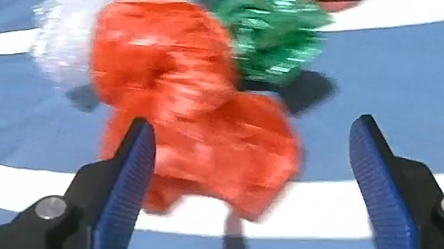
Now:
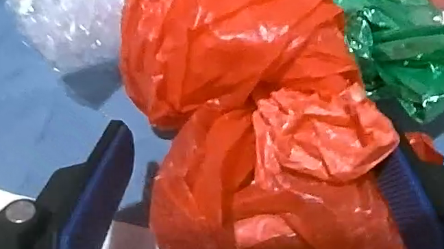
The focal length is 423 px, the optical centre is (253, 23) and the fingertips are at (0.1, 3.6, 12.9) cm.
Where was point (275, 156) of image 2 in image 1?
[162, 112]
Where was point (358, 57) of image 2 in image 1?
[242, 52]
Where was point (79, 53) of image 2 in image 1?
[74, 77]
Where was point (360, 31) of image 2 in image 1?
[242, 35]
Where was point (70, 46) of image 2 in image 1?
[68, 73]
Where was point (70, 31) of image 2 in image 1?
[68, 62]
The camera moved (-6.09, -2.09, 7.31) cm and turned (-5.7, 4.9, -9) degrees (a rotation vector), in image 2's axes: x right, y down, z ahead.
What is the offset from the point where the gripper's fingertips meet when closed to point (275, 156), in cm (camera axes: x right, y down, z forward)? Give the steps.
Same point in image 1: (162, 112)
Lens distortion: small
With the camera's turn undone = (162, 112) rotated by (5.7, -4.9, 9) degrees = (115, 52)
Disparity in x = 115 - 275 = -160 px
Pixels from centre = 115 - 253 = -138 px
Depth = (focal length · move right - pixels from centre · move ahead) / disparity = (423 · (-6.09) - (-138) · 7.31) / (-160) = (-2576.07 - (-1008.78)) / (-160) = -1567.29 / (-160) = 9.8 cm
Right of the camera = (x - centre x) · depth / focal length = (275 - 253) · 9.8 / 423 = 0.5 cm
Down from the camera = (y - centre y) · depth / focal length = (156 - 23) · 9.8 / 423 = 3.1 cm
Offset = (right, down, depth) - fingertips = (0.5, 3.1, 9.8) - (0.1, 3.6, 12.9) = (0.4, -0.5, -3.1) cm
Is that point where the fingertips would close? maybe
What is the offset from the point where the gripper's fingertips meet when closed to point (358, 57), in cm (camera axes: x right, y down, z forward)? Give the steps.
Same point in image 1: (242, 52)
Lens distortion: small
With the camera's turn undone = (242, 52) rotated by (5.7, -4.9, 9) degrees = (205, 5)
Disparity in x = 205 - 358 = -153 px
Pixels from centre = 205 - 253 = -48 px
Depth = (focal length · move right - pixels from centre · move ahead) / disparity = (423 · (-6.09) - (-48) · 7.31) / (-153) = (-2576.07 - (-350.88)) / (-153) = -2225.19 / (-153) = 14.5 cm
Right of the camera = (x - centre x) · depth / focal length = (358 - 253) · 14.5 / 423 = 3.6 cm
Down from the camera = (y - centre y) · depth / focal length = (57 - 23) · 14.5 / 423 = 1.2 cm
Offset = (right, down, depth) - fingertips = (3.6, 1.2, 14.5) - (0.1, 3.6, 12.9) = (3.5, -2.4, 1.6) cm
Is that point where the fingertips would close? no
